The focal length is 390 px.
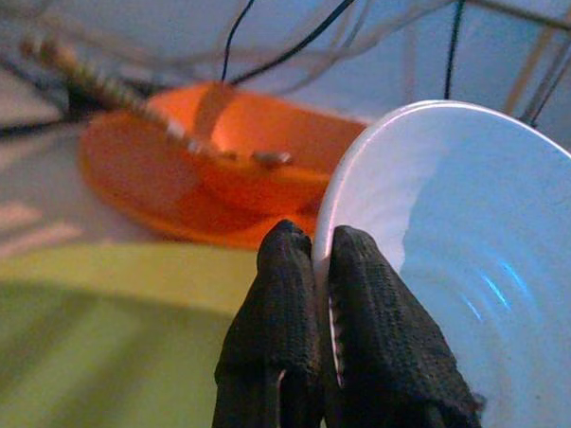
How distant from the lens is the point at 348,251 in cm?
7.8

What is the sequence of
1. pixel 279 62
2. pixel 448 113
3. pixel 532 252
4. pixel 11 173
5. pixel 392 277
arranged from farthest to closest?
pixel 279 62
pixel 11 173
pixel 532 252
pixel 448 113
pixel 392 277

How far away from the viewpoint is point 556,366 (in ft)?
0.486

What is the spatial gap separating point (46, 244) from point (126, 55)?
278 mm

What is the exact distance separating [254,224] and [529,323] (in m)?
0.159

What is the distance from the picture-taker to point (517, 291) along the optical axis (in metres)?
0.161

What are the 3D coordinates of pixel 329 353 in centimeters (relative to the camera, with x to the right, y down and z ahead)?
(0.8, 2.6, 7.0)

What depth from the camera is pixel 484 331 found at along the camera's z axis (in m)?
0.161

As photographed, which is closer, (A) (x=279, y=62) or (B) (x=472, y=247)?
(B) (x=472, y=247)

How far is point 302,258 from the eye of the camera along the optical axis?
77 millimetres

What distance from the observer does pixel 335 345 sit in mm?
69

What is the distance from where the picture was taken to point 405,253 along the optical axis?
6.19 inches

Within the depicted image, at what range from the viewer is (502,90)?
1.554 feet

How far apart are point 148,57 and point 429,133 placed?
0.375 meters

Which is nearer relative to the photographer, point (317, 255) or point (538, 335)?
point (317, 255)

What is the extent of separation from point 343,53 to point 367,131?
1.215 ft

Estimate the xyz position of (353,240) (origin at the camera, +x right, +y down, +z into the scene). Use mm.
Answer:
(15, 6, 82)

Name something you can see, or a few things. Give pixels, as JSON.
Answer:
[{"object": "stick-like utensil", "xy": [114, 97]}]
